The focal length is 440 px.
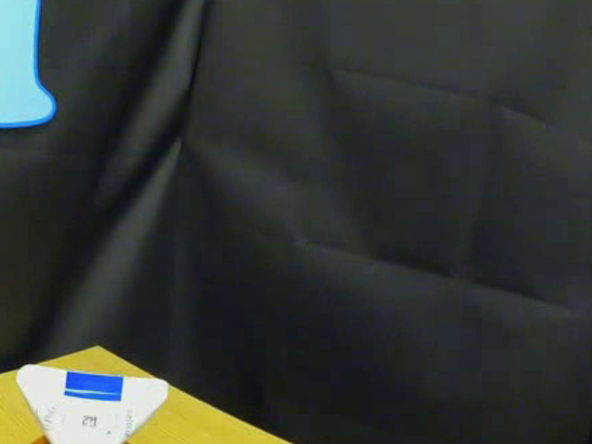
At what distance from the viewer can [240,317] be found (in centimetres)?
80.4

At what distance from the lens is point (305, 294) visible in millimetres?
780

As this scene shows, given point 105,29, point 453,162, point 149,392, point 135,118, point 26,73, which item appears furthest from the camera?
point 453,162

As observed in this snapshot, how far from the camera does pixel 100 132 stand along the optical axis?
0.541m

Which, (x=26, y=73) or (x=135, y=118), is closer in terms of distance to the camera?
(x=26, y=73)

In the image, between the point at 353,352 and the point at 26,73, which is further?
the point at 353,352

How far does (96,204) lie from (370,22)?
0.633 meters

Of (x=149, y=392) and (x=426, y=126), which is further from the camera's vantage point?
(x=426, y=126)

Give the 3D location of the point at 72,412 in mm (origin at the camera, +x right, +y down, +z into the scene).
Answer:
(-61, 65, 103)

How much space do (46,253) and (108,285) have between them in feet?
0.507

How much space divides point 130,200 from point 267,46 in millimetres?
438

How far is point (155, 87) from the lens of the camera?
66.1 centimetres

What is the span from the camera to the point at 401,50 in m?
0.754

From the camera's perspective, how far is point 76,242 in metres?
0.536

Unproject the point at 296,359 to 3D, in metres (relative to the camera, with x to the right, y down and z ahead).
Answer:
(0.014, 0.285, 0.784)

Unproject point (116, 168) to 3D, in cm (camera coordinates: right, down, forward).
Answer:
(-26.4, -9.6, 60.5)

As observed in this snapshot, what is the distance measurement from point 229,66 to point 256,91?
0.262 feet

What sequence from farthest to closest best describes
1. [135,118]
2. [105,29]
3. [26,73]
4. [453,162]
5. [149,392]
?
[453,162] → [135,118] → [105,29] → [26,73] → [149,392]

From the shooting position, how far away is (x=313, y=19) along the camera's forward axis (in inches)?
30.30

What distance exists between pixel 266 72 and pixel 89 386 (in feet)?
2.543

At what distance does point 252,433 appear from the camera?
0.444 meters

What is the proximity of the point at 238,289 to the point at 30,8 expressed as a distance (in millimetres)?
632

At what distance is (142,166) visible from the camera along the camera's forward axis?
664 millimetres
